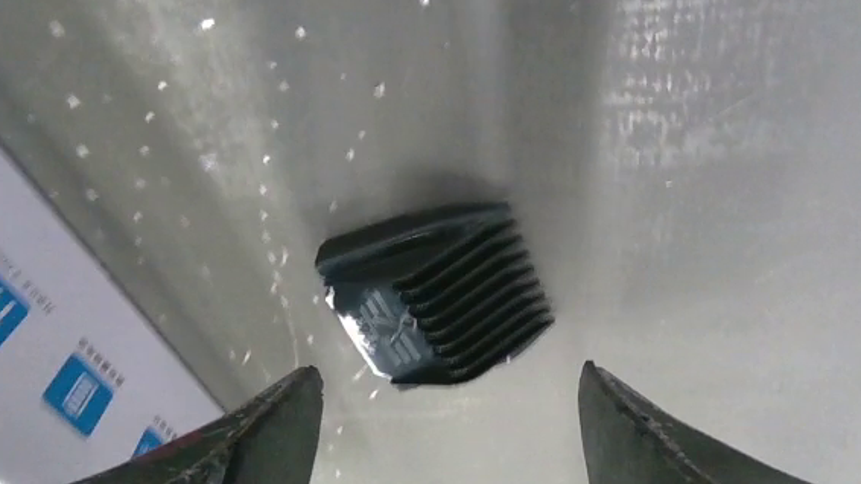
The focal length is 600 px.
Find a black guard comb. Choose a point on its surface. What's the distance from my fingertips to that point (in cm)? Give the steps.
Where the fingertips would meet: pixel (450, 378), depth ≈ 14.9 cm
Black guard comb: pixel (435, 292), depth ≈ 14.4 cm
Ahead = object depth − fingertip depth = 14.4 − 14.9 = -0.5 cm
Right of the fingertips ≈ -0.3 cm
Down from the fingertips ≈ -2.1 cm
Straight-line distance = √(ahead² + right² + down²) = √((-0.5)² + (-0.3)² + (-2.1)²) = 2.2 cm
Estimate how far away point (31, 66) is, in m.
0.124
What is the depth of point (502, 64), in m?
0.123
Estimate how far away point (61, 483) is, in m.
0.130
